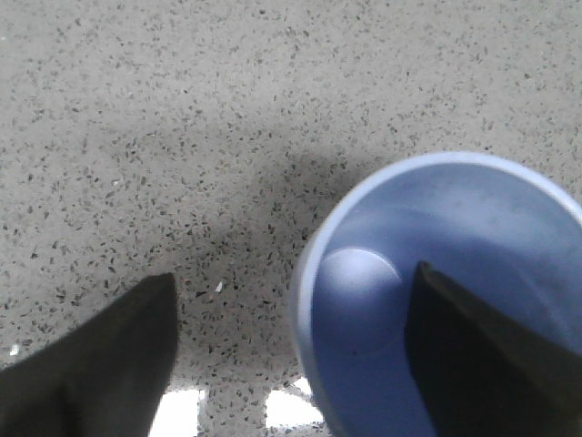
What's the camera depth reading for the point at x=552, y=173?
The camera is 0.225 m from the point at x=552, y=173.

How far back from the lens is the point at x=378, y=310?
Roughly 0.202 m.

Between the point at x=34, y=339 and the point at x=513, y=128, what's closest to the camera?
That's the point at x=34, y=339.

